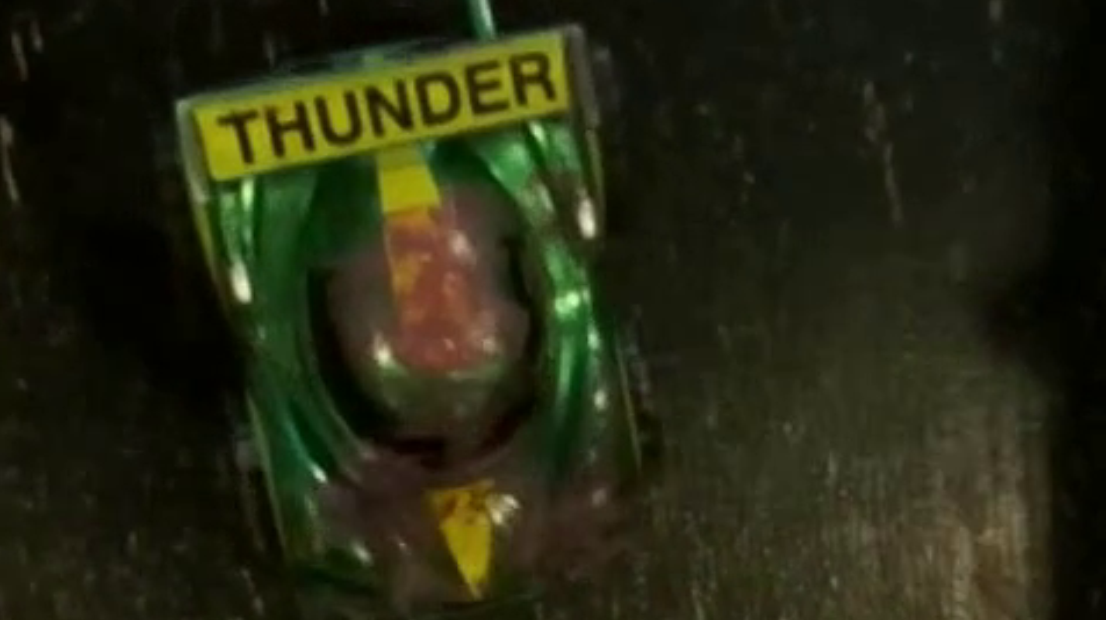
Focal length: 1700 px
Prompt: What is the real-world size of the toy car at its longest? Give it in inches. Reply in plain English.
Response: Physically, the toy car is about 3.0 inches in length.

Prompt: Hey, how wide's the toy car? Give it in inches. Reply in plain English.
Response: The real-world width of the toy car is close to 1.8 inches.

